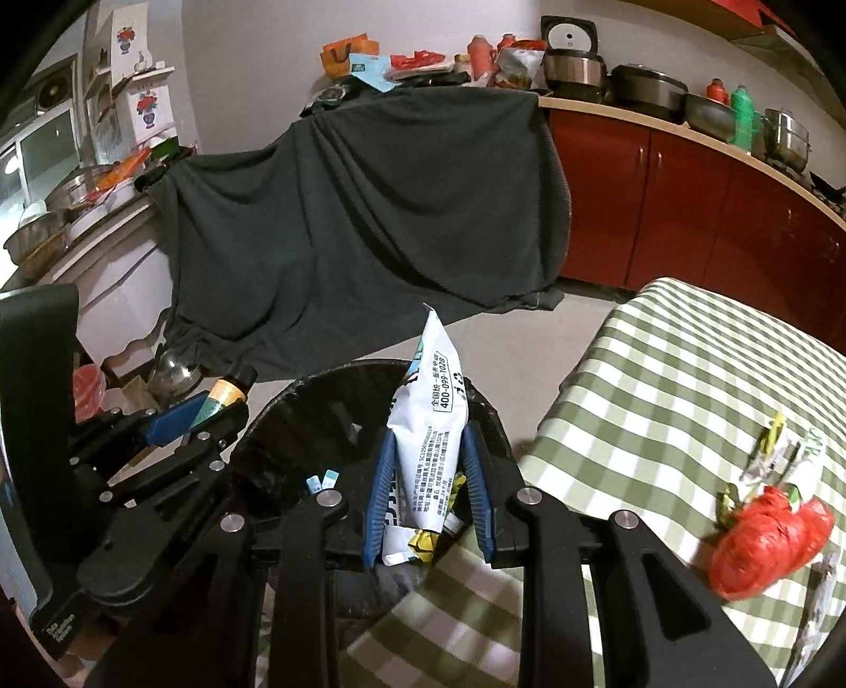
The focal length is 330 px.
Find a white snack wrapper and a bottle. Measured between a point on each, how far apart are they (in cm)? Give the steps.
White snack wrapper: pixel (427, 419), depth ≈ 11.9 cm
Bottle: pixel (233, 388), depth ≈ 16.9 cm
Gap in the image plane ≈ 11.6 cm
Depth gap = 16.9 - 11.9 = 5.0 cm
Straight-line distance = sqrt(gap in the image plane^2 + depth gap^2) = sqrt(11.6^2 + 5.0^2) = 12.6 cm
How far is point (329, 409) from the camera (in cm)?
30.7
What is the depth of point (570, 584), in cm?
4.8
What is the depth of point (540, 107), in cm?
78.5
